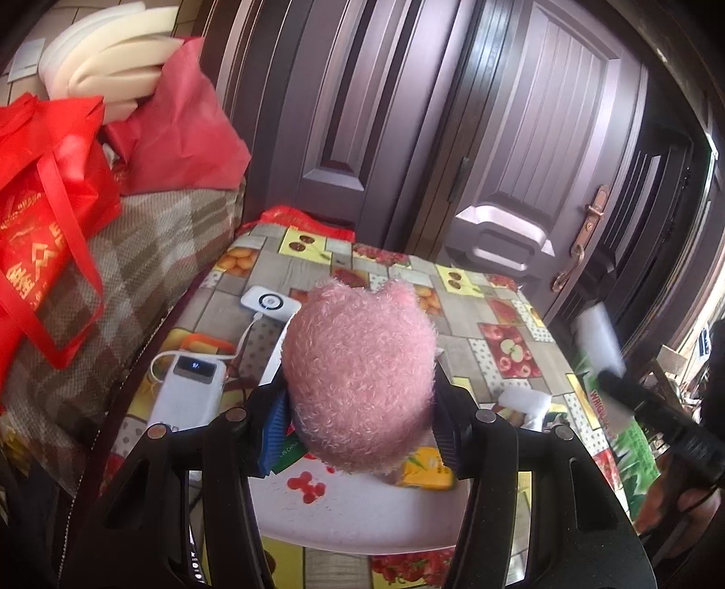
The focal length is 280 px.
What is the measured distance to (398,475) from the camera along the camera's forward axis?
0.858 ft

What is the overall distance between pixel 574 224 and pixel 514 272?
1.174ft

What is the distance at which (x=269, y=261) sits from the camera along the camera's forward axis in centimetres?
55.6

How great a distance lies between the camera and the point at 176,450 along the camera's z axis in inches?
2.38

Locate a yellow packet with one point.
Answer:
(426,471)

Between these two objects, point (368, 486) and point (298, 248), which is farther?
point (298, 248)

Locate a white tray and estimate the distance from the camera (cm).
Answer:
(363, 521), 22.5 cm

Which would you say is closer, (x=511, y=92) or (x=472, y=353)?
(x=472, y=353)

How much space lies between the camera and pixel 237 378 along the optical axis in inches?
13.11

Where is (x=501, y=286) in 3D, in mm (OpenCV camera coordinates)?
(429, -29, 756)

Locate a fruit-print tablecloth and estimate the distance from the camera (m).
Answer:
[512,345], 0.554 m

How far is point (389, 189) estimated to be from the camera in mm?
867

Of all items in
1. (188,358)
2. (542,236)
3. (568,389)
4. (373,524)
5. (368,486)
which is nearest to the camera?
(373,524)

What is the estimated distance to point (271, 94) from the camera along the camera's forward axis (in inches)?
23.60

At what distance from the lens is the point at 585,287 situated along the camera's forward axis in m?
1.501

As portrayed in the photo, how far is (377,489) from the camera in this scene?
0.261 m

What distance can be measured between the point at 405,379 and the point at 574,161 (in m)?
1.176

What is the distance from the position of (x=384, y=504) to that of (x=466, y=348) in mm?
351

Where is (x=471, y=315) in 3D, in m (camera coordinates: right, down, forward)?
(0.265, 0.046, 0.613)

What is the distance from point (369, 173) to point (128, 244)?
0.732 meters
